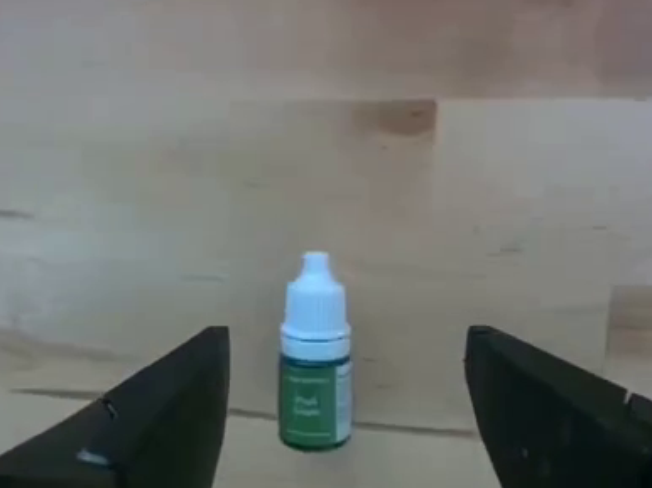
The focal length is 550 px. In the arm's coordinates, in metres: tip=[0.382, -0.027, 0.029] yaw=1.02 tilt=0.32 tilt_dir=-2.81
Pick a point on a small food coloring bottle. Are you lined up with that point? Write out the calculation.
Small food coloring bottle: at (318, 375)
Spot straight below the gripper: (382, 311)
Gap right in the picture ≈ -0.013 m
Gap up in the picture ≈ -0.013 m
Picture right, in the arm's axes = (cos(yaw), sin(yaw)) = (cos(1.02), sin(1.02)) = (0.523, 0.852)
Picture up, in the arm's axes = (-sin(yaw), cos(yaw)) = (-0.852, 0.523)
Move = gap right × picture right + gap up × picture up = -0.013 × (0.523, 0.852) + (-0.013) × (-0.852, 0.523) = (0.004, -0.018) m
Target = tip + move = (0.382, -0.027) + (0.004, -0.018) = (0.386, -0.045) m
Length of the move = √(0.004² + (-0.018)²) = 0.018 m
Lined up (within 0.02 m)? 0.018 < 0.02, so yes
